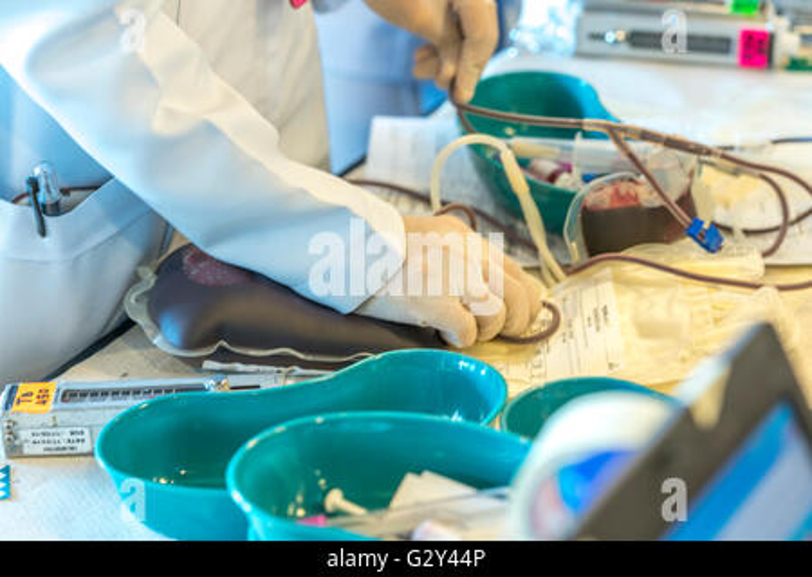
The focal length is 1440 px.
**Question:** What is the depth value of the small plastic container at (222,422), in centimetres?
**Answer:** 83.8 centimetres

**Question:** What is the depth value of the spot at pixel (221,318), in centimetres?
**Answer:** 91.5 centimetres

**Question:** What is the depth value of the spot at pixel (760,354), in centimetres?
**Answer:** 64.2 centimetres

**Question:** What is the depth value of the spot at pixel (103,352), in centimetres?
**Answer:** 97.7 centimetres

